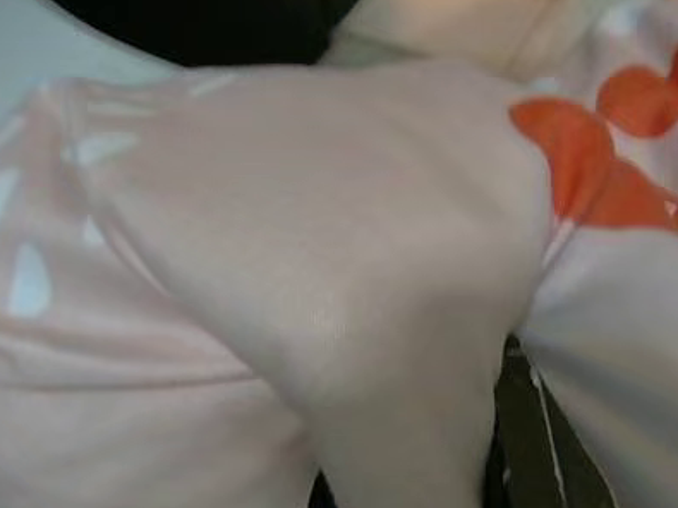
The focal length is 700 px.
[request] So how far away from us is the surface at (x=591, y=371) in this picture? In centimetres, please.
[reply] It's roughly 9 centimetres from the lens.
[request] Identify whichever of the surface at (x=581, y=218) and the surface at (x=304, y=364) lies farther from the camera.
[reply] The surface at (x=581, y=218) lies farther out.
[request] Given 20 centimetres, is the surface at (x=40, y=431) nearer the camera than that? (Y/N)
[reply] Y
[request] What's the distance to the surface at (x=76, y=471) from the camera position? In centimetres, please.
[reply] Roughly 12 centimetres.
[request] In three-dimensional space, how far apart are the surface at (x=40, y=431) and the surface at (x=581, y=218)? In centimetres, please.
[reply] It comes to 9 centimetres.
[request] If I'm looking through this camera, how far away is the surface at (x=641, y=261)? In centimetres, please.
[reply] Estimated at 10 centimetres.
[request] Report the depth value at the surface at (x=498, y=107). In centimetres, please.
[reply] 12 centimetres.
